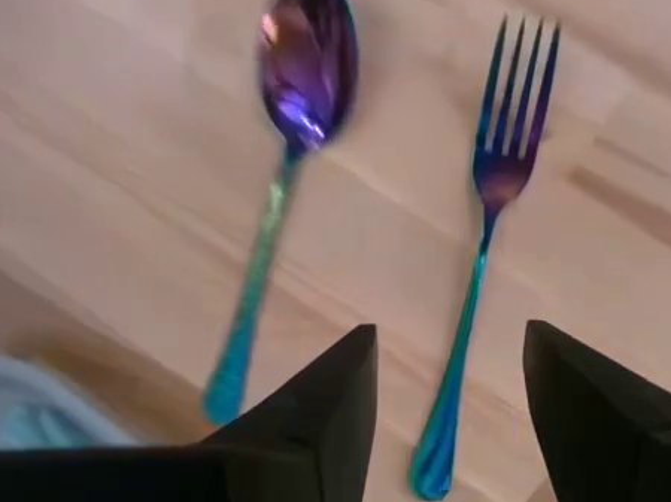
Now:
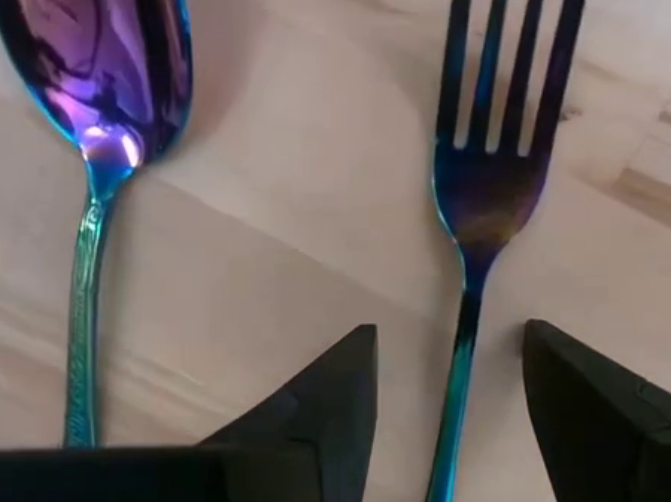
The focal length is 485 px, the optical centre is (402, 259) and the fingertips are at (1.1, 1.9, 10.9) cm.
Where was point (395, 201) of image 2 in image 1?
[451, 179]
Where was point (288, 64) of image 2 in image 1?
[403, 104]
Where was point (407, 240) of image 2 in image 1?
[456, 200]
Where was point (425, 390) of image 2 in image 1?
[454, 285]
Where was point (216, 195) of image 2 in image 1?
[356, 169]
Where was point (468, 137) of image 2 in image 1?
[493, 146]
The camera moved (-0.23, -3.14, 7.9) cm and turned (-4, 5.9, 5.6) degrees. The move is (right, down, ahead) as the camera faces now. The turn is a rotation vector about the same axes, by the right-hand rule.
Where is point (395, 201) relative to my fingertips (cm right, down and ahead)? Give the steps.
Match in image 1: (451, 179)
Lens distortion: small
Corrected for the turn = (451, 179) rotated by (4, -5.9, -5.6) degrees = (392, 142)
Parallax in y = 142 - 201 = -59 px
Pixels from centre = 142 - 259 = -117 px
Depth = (focal length * move down - pixels from centre * move ahead) / parallax = (485 * (-3.14) - (-117) * 7.9) / (-59) = (-1522.9 - (-924.3)) / (-59) = -598.6 / (-59) = 10.1 cm
Right of the camera = (x - centre x) * depth / focal length = (395 - 402) * 10.1 / 485 = -0.1 cm
Down from the camera = (y - centre y) * depth / focal length = (201 - 259) * 10.1 / 485 = -1.2 cm
Offset = (right, down, depth) - fingertips = (-0.1, -1.2, 10.1) - (1.1, 1.9, 10.9) = (-1.2, -3.1, -0.8) cm
Between the fingers? no
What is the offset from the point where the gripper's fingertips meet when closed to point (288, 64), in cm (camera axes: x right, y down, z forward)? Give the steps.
Match in image 1: (403, 104)
Lens distortion: small
Corrected for the turn = (403, 104) rotated by (4, -5.9, -5.6) degrees = (335, 68)
Parallax in x = 335 - 288 = 47 px
Pixels from centre = 335 - 402 = -67 px
Depth = (focal length * move right - pixels from centre * move ahead) / parallax = (485 * (-0.23) - (-67) * 7.9) / 47 = (-111.55 - (-529.3)) / 47 = 417.75 / 47 = 8.9 cm
Right of the camera = (x - centre x) * depth / focal length = (288 - 402) * 8.9 / 485 = -2.1 cm
Down from the camera = (y - centre y) * depth / focal length = (64 - 259) * 8.9 / 485 = -3.6 cm
Offset = (right, down, depth) - fingertips = (-2.1, -3.6, 8.9) - (1.1, 1.9, 10.9) = (-3.2, -5.5, -2.0) cm
Between the fingers? no
